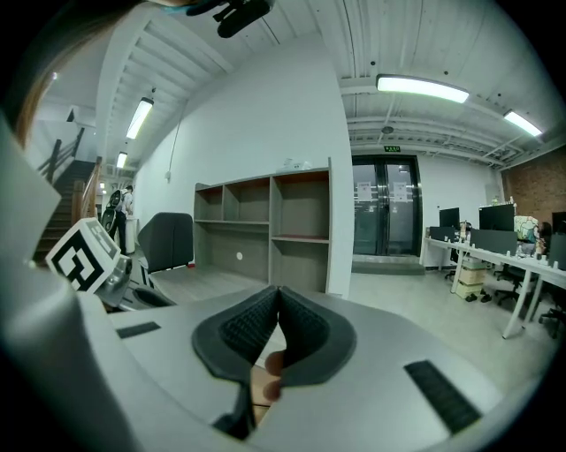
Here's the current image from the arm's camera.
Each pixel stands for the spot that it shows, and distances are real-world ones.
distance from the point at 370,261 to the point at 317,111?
9.9 ft.
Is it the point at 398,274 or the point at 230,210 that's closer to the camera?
The point at 230,210.
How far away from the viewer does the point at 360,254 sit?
8.8 ft.
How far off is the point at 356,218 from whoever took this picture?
9.2 ft.
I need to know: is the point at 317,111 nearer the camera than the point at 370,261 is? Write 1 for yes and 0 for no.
1
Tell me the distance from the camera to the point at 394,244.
8.0 ft.
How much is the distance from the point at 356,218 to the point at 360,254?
2.7 ft.
